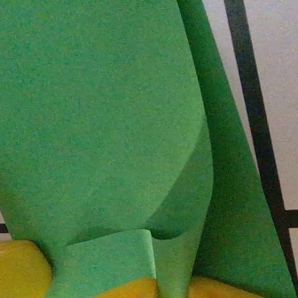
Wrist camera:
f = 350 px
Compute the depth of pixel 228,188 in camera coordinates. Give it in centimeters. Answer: ~7.8 cm
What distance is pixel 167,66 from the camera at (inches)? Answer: ~3.2 in
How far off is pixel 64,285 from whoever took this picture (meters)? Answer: ~0.121 m
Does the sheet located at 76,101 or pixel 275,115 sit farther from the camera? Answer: the sheet located at 76,101
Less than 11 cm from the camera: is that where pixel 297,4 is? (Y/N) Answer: Y
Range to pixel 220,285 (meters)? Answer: ~0.081 m
